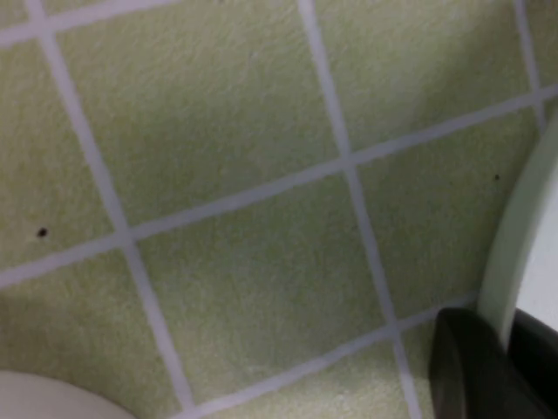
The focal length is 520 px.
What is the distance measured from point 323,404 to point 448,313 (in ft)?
0.11

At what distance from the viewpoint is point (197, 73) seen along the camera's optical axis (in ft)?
0.34

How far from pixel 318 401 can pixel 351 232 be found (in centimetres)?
3.8

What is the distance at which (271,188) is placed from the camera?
0.358ft

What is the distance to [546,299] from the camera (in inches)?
4.91

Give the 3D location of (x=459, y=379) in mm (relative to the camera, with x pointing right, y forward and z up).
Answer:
(31, 91, -28)

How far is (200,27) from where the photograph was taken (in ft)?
0.34

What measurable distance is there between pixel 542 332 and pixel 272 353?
5.3cm

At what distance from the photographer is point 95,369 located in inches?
4.06

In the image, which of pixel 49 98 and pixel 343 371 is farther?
pixel 343 371

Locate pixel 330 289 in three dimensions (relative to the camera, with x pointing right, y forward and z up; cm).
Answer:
(1.2, 11.5, -1.6)

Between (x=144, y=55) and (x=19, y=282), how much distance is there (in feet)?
0.16

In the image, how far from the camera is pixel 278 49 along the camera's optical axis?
0.11 meters

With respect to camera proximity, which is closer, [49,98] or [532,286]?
[49,98]

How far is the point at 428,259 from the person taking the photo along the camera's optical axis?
0.395 feet

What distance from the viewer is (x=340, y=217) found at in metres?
0.11

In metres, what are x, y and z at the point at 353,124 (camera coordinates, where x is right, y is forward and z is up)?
(0.017, 0.113, 0.020)

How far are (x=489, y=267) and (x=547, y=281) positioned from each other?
0.069ft

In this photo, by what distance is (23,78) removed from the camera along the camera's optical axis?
0.10 metres

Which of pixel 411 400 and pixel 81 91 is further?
pixel 411 400
